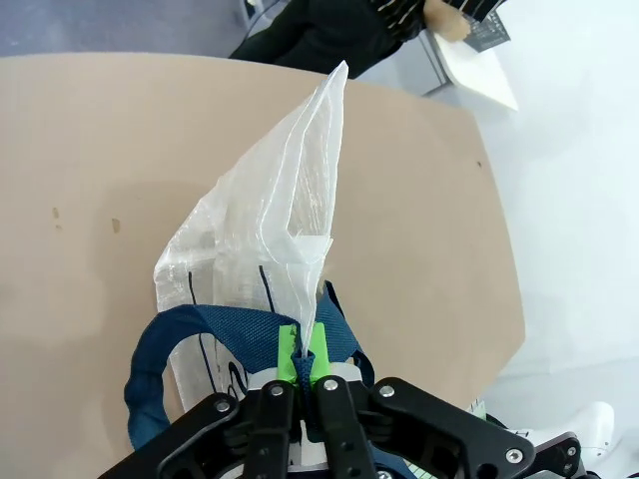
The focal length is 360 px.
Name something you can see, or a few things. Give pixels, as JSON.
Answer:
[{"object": "navy strap", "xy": [161, 364]}]

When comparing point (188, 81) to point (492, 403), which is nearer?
point (188, 81)

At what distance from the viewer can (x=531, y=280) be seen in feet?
4.325

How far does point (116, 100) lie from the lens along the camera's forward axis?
0.292m

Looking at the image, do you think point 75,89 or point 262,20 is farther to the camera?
point 262,20

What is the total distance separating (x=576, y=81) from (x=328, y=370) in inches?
59.03

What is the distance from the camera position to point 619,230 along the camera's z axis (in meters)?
1.018

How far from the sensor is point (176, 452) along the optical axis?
8.0 centimetres

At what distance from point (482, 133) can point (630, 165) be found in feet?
2.115

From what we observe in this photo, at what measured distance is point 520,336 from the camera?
843 millimetres

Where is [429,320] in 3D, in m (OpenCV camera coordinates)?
(0.167, 0.103, 0.563)

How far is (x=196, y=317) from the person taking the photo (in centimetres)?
15.5

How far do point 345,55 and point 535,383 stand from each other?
1488 mm

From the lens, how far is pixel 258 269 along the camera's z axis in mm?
159

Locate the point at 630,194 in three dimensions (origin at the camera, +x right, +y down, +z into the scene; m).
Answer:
(1.103, -0.231, 0.965)

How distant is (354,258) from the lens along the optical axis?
0.471 m

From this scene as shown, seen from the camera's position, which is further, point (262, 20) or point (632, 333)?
point (262, 20)

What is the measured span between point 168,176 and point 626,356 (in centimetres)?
157.1
